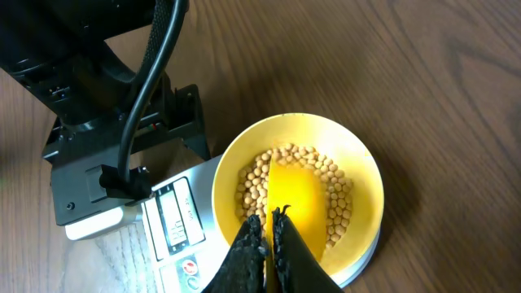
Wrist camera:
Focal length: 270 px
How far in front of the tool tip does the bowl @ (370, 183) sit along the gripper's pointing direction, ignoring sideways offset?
8.2 centimetres.
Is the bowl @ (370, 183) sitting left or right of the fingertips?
Right.
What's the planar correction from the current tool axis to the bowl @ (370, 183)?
7.7 centimetres right / 2.8 centimetres down.
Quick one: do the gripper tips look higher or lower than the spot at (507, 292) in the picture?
Higher.
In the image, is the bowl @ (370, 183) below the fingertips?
No.
